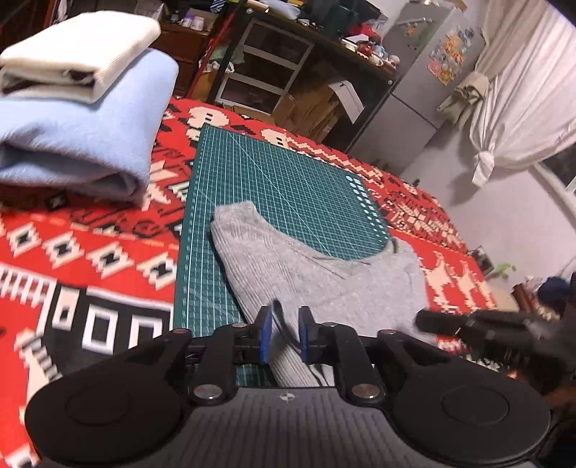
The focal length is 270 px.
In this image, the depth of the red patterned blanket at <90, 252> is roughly 17.0 centimetres.
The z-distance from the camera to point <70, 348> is 12.3 centimetres.
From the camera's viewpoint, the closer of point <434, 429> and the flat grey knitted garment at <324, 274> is point <434, 429>.
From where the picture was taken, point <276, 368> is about 17.3 centimetres away.
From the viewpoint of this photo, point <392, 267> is 30.6 centimetres away.
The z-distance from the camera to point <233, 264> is 21.0 centimetres.
